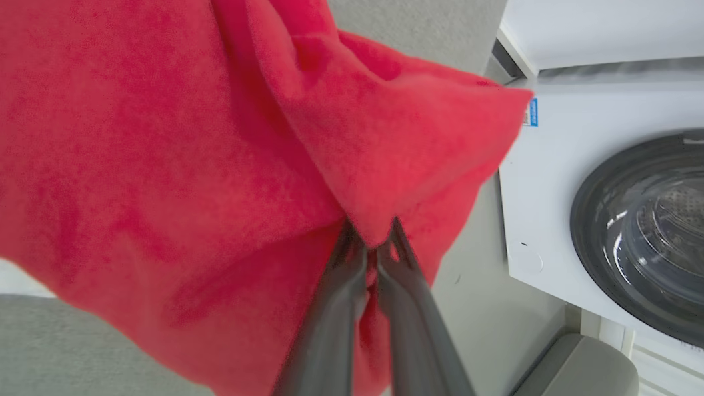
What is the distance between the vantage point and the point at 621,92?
61.0 cm

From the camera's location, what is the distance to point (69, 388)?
14.7 cm

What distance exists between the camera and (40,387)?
141 mm

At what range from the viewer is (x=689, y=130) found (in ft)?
1.80

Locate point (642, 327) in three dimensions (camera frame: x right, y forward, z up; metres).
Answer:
(0.636, 0.661, -0.283)

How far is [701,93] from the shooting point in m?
0.52

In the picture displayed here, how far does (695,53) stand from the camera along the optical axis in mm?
567

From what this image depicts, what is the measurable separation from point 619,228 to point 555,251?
0.15 m

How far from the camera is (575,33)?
0.64 metres

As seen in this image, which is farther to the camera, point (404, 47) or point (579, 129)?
point (579, 129)

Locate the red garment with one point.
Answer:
(143, 138)

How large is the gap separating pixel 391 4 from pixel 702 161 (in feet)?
2.35

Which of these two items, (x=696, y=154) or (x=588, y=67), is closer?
(x=696, y=154)

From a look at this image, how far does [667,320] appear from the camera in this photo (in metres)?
0.63

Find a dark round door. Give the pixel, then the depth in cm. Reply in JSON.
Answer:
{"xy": [695, 237], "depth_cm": 61.7}

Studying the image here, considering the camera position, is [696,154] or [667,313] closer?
[696,154]

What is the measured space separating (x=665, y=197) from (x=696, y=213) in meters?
0.06

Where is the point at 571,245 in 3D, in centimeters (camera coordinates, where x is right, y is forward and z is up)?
(54.6, 77.8, -11.7)

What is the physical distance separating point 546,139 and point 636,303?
41.8 centimetres
